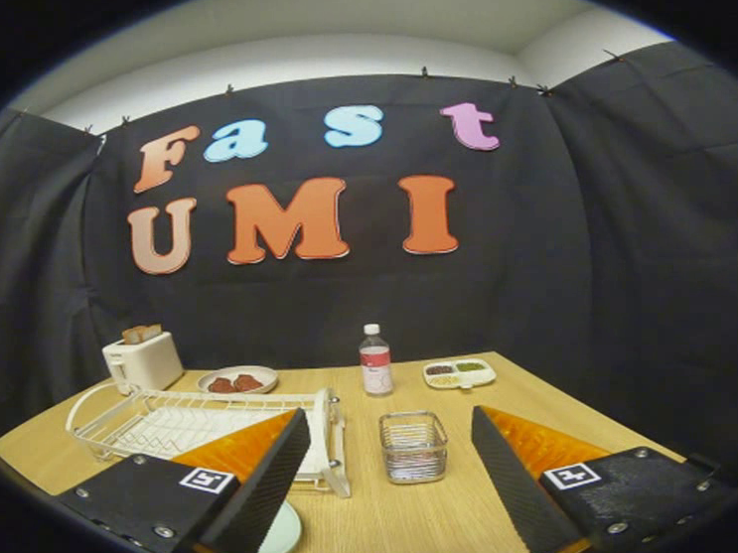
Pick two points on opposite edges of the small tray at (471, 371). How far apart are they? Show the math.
Actual span ~ 16.6 cm
Opposite edges: (422, 373), (495, 373)
Apparent span = 495 - 422 = 73 px
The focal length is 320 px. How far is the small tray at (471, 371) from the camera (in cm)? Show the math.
Depth = focal length * actual span / apparent span = 320 * 16.6 / 73 = 72.8 cm
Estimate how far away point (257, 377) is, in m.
0.754
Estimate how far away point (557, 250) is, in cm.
88.9
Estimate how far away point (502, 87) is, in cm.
82.8
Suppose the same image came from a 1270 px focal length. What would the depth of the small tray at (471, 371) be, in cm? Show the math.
Depth = focal length * actual span / apparent span = 1270 * 16.6 / 73 = 288.8 cm
